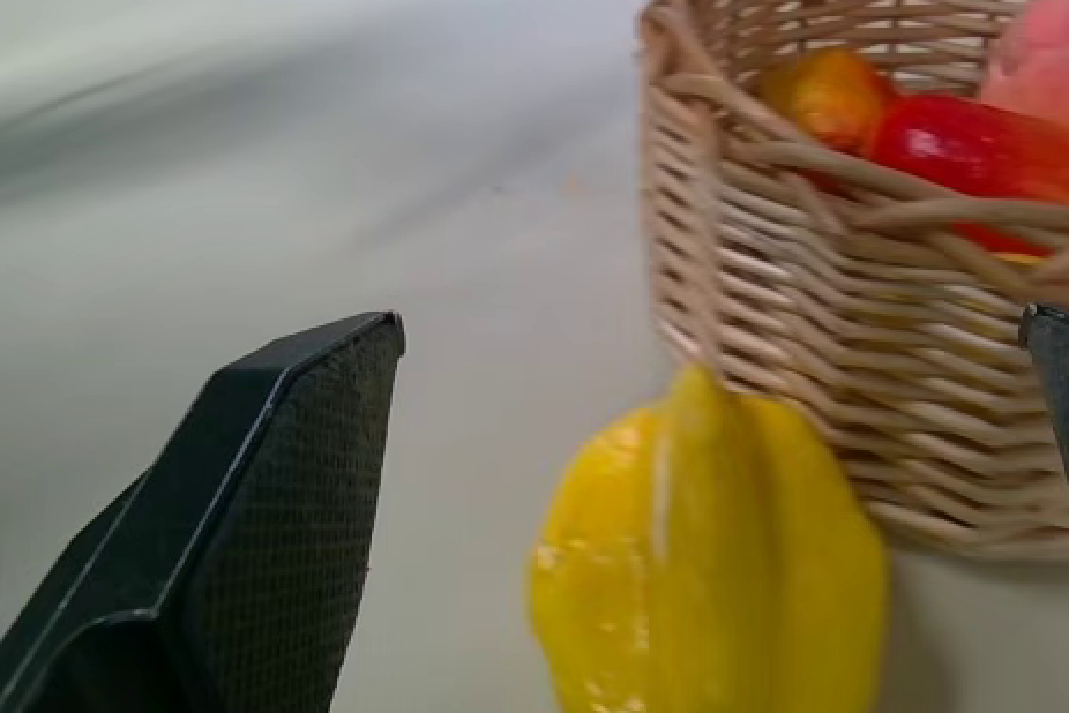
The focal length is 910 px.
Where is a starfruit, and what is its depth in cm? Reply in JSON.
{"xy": [707, 561], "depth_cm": 16.5}
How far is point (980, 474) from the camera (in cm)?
19.8
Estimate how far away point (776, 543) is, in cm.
17.0
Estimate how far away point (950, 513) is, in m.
0.207
